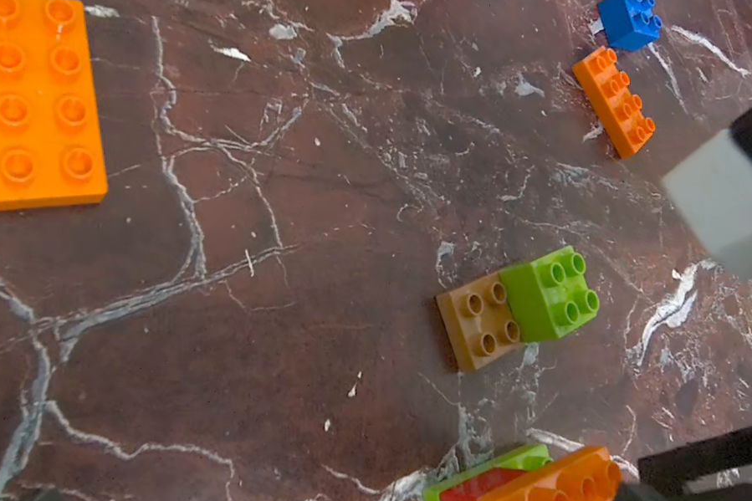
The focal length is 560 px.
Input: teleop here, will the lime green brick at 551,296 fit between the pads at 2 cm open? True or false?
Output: False
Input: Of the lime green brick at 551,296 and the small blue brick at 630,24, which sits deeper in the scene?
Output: The small blue brick lies farther out.
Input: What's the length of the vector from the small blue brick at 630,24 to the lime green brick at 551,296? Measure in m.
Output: Best guess: 0.229 m.
